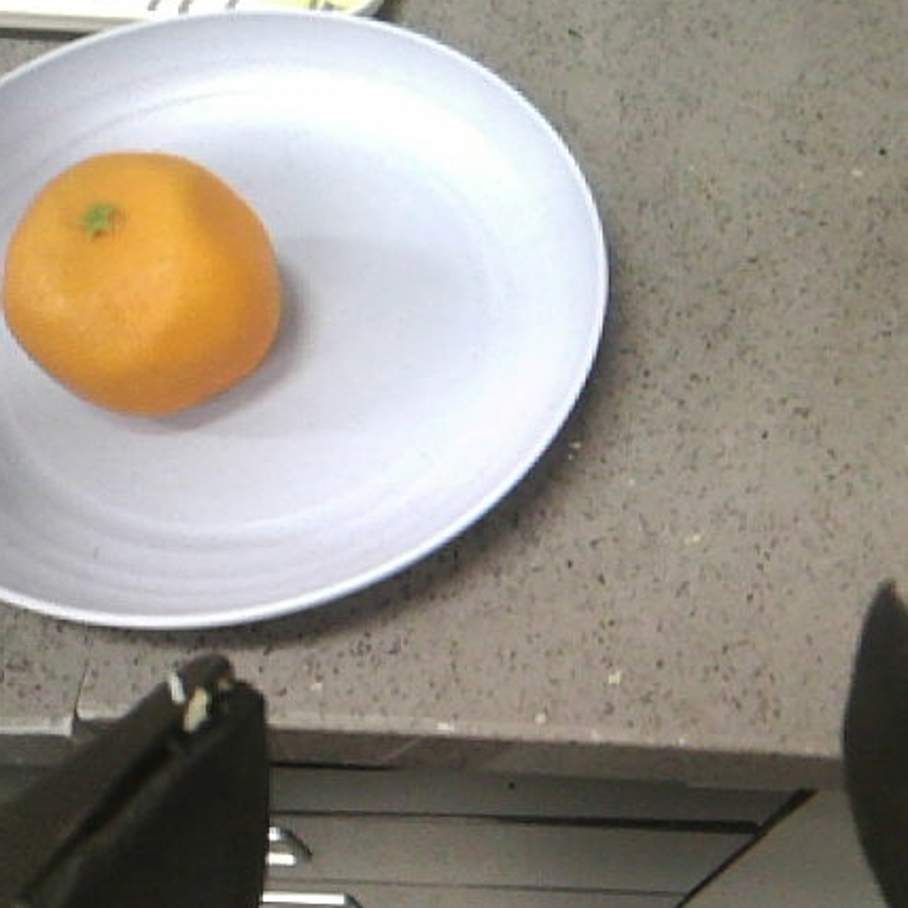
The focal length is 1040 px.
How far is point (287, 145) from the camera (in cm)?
36.8
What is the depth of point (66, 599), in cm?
26.3
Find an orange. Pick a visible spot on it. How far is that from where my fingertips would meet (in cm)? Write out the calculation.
Where the fingertips would meet: at (554, 724), depth ≈ 11.7 cm
Orange: at (141, 281), depth ≈ 27.2 cm
Forward = object depth - fingertip depth = 27.2 - 11.7 = 15.5 cm
Right of the fingertips ≈ -10.3 cm
Down from the fingertips ≈ -7.3 cm
Total distance = √(forward² + right² + down²) = √(15.5² + (-10.3)² + (-7.3)²) = 20.0 cm
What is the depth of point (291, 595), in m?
0.265
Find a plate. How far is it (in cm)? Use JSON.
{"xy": [429, 213], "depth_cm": 35.5}
